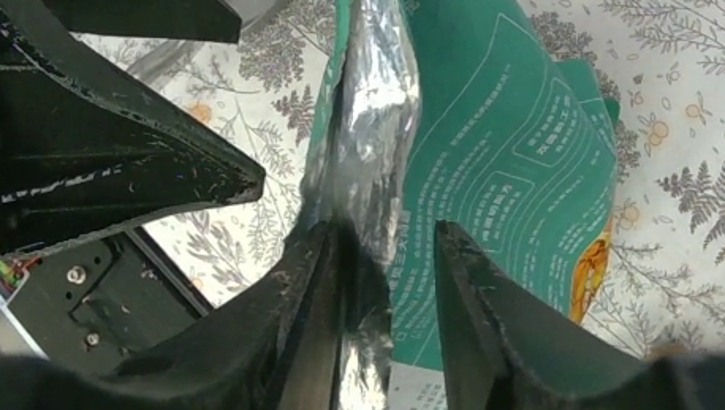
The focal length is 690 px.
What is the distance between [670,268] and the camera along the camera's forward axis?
453 millimetres

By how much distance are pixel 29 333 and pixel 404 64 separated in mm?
567

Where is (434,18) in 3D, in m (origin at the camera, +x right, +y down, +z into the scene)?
(0.019, -0.051, 0.181)

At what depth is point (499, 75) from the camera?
20.5 centimetres

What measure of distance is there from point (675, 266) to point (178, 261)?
0.37m

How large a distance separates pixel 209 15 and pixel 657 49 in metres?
0.32

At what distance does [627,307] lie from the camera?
46.2 centimetres

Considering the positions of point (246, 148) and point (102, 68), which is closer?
point (102, 68)

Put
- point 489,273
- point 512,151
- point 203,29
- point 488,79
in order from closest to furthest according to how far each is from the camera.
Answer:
point 489,273 < point 488,79 < point 512,151 < point 203,29

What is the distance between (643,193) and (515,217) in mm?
249

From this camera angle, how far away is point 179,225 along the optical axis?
55.8 centimetres

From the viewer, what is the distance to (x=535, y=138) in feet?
0.75

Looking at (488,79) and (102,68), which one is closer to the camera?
(102,68)

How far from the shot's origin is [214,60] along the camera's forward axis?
545mm

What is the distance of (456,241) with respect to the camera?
0.410ft

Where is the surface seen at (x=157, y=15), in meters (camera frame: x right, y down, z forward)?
(-0.083, -0.077, 0.275)

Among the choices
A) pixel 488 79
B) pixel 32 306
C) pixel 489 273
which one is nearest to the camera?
pixel 489 273

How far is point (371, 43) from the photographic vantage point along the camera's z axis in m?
0.13

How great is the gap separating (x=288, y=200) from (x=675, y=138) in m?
0.28

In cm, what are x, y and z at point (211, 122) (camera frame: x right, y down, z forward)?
(-12.0, -6.6, 54.7)

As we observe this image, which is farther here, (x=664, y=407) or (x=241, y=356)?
(x=241, y=356)

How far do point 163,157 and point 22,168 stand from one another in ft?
0.12

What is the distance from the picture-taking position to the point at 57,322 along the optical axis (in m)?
0.59
